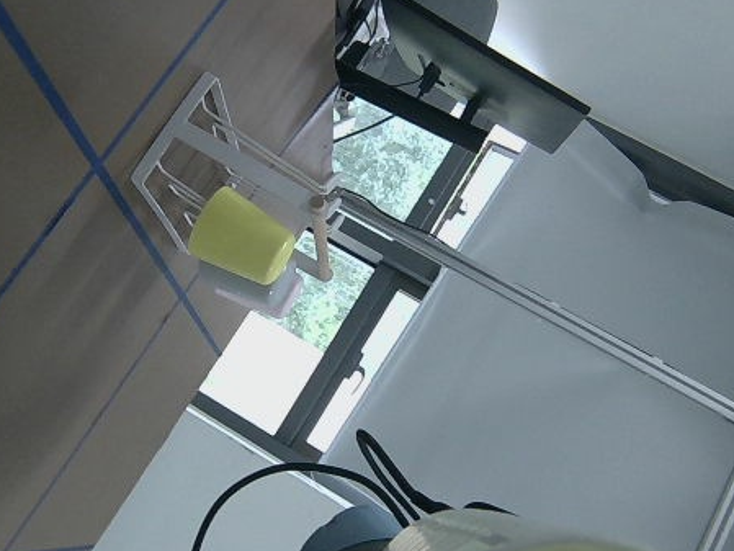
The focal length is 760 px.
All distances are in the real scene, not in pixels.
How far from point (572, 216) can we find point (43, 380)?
8.288ft

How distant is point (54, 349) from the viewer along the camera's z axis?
2.425 feet

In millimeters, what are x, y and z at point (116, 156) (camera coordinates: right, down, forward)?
(-220, -105, 660)

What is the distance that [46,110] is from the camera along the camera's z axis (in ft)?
1.76

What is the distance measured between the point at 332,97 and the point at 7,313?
68.4 cm

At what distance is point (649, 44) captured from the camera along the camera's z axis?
8.350 ft

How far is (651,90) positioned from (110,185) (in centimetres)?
245.3

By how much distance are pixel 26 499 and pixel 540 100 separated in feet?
2.73

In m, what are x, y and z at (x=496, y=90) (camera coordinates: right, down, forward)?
(0.187, -0.269, 1.132)

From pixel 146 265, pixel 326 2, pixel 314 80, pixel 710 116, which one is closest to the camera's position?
pixel 146 265

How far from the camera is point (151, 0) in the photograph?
59.3 centimetres

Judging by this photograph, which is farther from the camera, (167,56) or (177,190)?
(177,190)

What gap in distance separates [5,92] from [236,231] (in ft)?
0.84

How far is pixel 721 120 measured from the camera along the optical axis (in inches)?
105.98

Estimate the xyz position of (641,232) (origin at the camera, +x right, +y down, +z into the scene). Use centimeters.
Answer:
(104.5, -16.1, 298.0)

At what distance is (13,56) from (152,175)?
10.68 inches

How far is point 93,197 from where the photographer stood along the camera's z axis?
2.165 feet

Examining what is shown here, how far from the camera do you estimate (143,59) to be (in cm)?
62.2

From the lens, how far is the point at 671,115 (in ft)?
9.21

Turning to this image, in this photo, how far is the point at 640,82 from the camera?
2.73 meters

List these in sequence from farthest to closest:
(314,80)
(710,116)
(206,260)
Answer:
(710,116)
(314,80)
(206,260)

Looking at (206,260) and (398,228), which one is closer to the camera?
(206,260)
